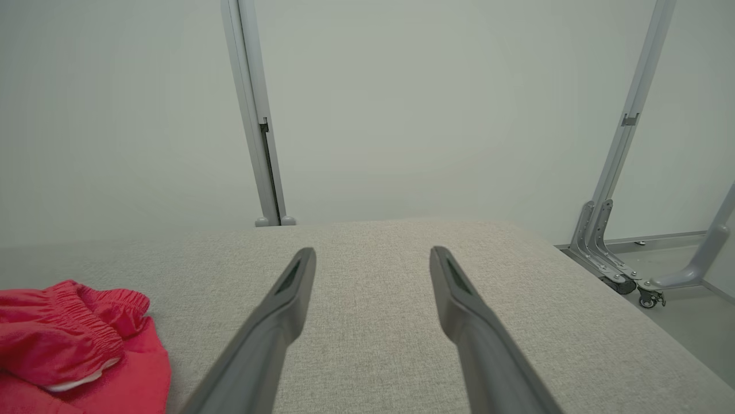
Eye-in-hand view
1. Looking at this photo, what's the depth of the spot at (68, 263)? Answer in millimetres. Format: JSON
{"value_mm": 367}
2. distance from camera to the spot at (299, 145)? Answer in millimetres. Format: JSON
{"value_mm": 734}
3. Depth-wise, the spot at (432, 195) or the garment at (63, 339): which comes first? Format: JSON
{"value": "garment at (63, 339)"}
4. What's the depth to the spot at (66, 67)? Answer in millimetres. Format: JSON
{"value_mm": 595}
5. How far is the spot at (611, 114) from me, looking through this camera? Answer in millimetres. Format: JSON
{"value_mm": 775}
6. Let me know the depth of the spot at (676, 176). Answer in millimetres. Format: JSON
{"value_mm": 889}
7. the camera and the spot at (263, 344) more than 100 millimeters apart? Format: JSON
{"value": false}
